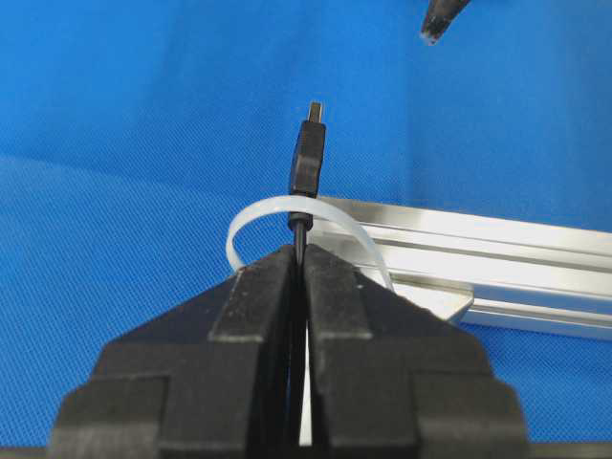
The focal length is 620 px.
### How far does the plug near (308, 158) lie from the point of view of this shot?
Measured from the camera, the plug near (308, 158) is 0.170 m away.

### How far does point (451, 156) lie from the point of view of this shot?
Measured from the camera, point (451, 156) is 0.283 m away.

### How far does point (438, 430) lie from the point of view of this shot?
Measured from the camera, point (438, 430) is 0.068 m away.

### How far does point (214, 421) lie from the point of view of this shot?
Measured from the camera, point (214, 421) is 0.068 m away.

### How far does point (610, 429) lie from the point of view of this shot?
Measured from the camera, point (610, 429) is 0.211 m away.

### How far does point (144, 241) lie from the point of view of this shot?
Measured from the camera, point (144, 241) is 0.242 m away.

